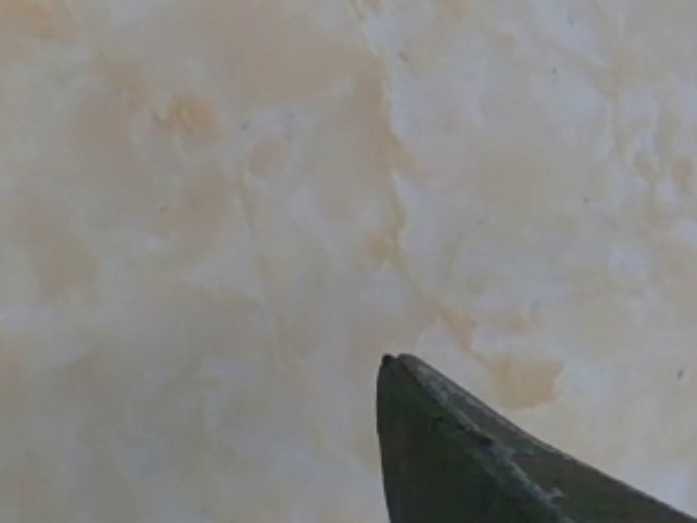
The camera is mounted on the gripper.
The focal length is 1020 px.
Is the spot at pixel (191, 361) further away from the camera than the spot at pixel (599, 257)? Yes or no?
no
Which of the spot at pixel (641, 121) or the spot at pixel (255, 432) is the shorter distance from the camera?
the spot at pixel (255, 432)
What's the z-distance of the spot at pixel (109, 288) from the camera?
9.6 in
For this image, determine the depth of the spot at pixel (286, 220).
10.3 in
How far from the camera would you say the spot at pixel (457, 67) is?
11.0 in
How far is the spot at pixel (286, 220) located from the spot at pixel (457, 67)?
2.5 in
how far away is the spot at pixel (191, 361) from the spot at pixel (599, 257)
4.6 in
